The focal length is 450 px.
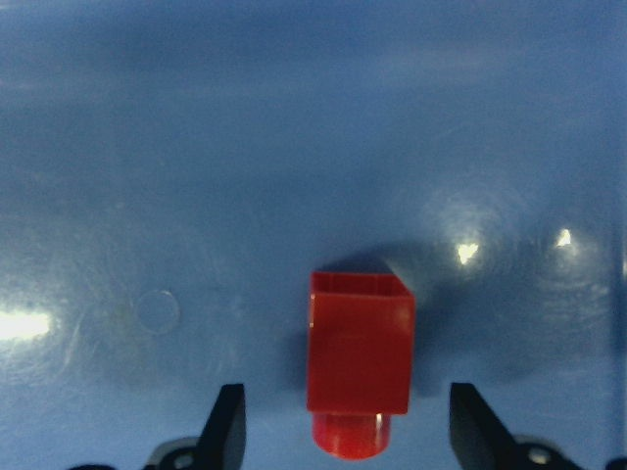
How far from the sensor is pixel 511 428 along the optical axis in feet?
0.605

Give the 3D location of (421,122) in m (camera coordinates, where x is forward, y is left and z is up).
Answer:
(0.170, -0.039, 0.042)

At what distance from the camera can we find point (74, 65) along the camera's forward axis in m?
0.166

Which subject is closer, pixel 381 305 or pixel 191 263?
pixel 381 305

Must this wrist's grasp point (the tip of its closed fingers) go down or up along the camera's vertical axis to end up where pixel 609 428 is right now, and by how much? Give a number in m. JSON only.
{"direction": "down", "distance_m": 0.021}

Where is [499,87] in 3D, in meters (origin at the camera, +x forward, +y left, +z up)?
(0.169, -0.068, 0.055)

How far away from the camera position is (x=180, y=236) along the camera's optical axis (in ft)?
0.569

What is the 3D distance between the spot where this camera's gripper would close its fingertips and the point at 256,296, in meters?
0.052

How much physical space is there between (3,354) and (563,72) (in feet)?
0.792

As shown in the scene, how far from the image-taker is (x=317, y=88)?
168 millimetres

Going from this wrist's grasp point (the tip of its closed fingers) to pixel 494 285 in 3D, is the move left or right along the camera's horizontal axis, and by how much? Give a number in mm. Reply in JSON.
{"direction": "right", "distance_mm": 57}

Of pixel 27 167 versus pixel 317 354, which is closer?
pixel 317 354

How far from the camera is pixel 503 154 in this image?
6.76 inches

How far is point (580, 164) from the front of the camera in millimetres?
173

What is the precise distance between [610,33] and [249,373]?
0.620 ft

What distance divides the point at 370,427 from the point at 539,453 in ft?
0.199

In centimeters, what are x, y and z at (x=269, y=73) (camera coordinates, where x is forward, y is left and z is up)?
(16.7, 1.8, 5.9)

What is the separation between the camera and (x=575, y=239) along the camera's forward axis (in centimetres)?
17.6

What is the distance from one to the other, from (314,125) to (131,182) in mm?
72

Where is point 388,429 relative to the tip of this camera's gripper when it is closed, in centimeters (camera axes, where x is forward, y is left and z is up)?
(0.0, -1.3, -1.1)

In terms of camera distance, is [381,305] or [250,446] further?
[250,446]

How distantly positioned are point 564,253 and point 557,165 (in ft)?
0.111

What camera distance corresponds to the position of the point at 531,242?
17.6 cm

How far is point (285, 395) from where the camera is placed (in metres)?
0.181
